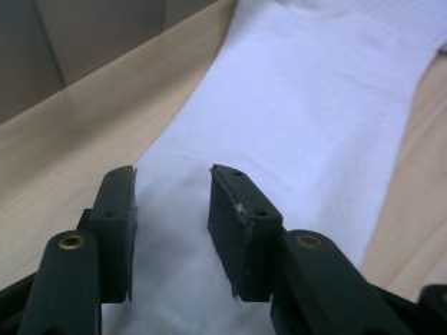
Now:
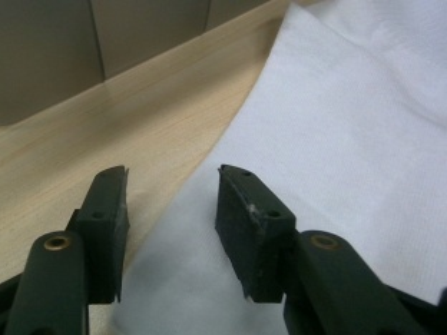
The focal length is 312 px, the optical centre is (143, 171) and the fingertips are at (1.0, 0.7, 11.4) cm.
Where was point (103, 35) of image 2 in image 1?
[57, 43]
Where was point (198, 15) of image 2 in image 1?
[153, 15]
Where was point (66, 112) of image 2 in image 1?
[28, 122]
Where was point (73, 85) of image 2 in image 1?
[32, 95]
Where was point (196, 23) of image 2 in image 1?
[153, 24]
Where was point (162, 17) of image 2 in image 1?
[117, 21]
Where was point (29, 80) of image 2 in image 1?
out of view
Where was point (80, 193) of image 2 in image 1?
[47, 204]
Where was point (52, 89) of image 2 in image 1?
[10, 100]
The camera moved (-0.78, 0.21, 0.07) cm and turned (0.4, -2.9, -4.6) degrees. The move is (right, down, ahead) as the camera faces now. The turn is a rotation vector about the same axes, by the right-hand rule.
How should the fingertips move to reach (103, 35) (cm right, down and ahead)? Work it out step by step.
In image 1: (57, 43)
Lens distortion: small
Corrected for the turn = (57, 43) rotated by (-0.4, 2.9, 4.6) degrees = (84, 41)
Shift in x = 84 − 103 = -19 px
Pixels from centre = 84 − 143 = -59 px
Depth = (focal length × move right − pixels from centre × move ahead) / shift = (312 × (-0.78) − (-59) × 0.07) / (-19) = (-243.36 − (-4.13)) / (-19) = -239.23 / (-19) = 12.6 cm
Right of the camera = (x − centre x) × depth / focal length = (103 − 143) × 12.6 / 312 = -1.6 cm
Down from the camera = (y − centre y) × depth / focal length = (35 − 171) × 12.6 / 312 = -5.5 cm
From the fingertips = (right, down, depth) − fingertips = (-1.6, -5.5, 12.6) − (1.0, 0.7, 11.4) = (-2.6, -6.2, 1.2) cm
If I closed now, would that point be between the fingertips? no
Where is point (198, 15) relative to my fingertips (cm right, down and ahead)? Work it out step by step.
In image 1: (153, 15)
Lens distortion: small
Corrected for the turn = (153, 15) rotated by (-0.4, 2.9, 4.6) degrees = (181, 19)
Shift in x = 181 − 198 = -17 px
Pixels from centre = 181 − 143 = 38 px
Depth = (focal length × move right − pixels from centre × move ahead) / shift = (312 × (-0.78) − 38 × 0.07) / (-17) = (-243.36 − 2.66) / (-17) = -246.02 / (-17) = 14.5 cm
Right of the camera = (x − centre x) × depth / focal length = (198 − 143) × 14.5 / 312 = 2.6 cm
Down from the camera = (y − centre y) × depth / focal length = (15 − 171) × 14.5 / 312 = -7.2 cm
From the fingertips = (right, down, depth) − fingertips = (2.6, -7.2, 14.5) − (1.0, 0.7, 11.4) = (1.6, -7.9, 3.1) cm
If I closed now, would that point be between the fingertips? no
